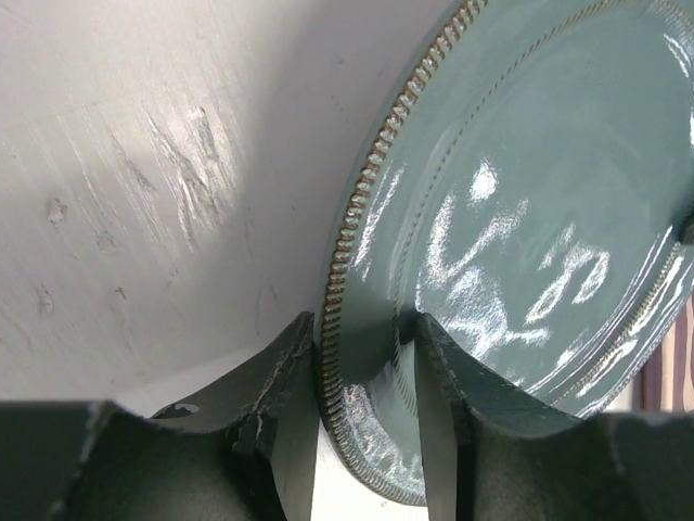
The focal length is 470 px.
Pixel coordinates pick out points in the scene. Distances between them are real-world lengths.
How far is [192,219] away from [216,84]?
36 millimetres

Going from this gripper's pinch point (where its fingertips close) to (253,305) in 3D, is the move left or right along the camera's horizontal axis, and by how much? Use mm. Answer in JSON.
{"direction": "left", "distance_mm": 36}

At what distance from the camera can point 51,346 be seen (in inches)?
4.76

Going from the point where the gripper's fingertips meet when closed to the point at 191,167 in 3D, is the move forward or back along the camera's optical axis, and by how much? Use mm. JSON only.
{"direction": "back", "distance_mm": 21}

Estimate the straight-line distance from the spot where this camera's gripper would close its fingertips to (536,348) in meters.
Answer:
0.090

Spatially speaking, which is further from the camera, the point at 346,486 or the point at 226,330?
the point at 346,486

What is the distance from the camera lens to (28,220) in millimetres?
113

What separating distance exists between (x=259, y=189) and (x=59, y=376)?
0.229ft

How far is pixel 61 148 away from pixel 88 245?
0.077ft

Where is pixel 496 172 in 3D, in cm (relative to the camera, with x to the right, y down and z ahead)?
(4.9, -2.8, 15.4)

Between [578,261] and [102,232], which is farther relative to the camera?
[578,261]

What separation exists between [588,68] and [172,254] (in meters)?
0.145

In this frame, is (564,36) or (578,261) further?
(578,261)

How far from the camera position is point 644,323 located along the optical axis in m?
0.230

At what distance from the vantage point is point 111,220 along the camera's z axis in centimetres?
12.1

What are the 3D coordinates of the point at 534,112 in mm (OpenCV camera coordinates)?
(62, -48, 153)

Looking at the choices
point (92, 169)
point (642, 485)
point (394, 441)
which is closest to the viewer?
point (642, 485)

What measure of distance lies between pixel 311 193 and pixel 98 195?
0.184ft

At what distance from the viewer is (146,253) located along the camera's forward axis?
12.6 cm

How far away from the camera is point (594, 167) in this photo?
0.180 metres

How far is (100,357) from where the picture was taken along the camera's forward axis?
0.416 feet

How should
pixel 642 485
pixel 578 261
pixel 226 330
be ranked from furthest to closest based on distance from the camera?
pixel 578 261, pixel 226 330, pixel 642 485

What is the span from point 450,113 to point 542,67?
41 mm

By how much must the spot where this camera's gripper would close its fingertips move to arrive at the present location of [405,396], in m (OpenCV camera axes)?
(0.012, 0.023, 0.012)

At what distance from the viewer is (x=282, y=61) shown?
13.2 centimetres

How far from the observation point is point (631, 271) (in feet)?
0.705

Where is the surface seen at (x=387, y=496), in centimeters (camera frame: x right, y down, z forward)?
(1.6, 8.9, 17.4)
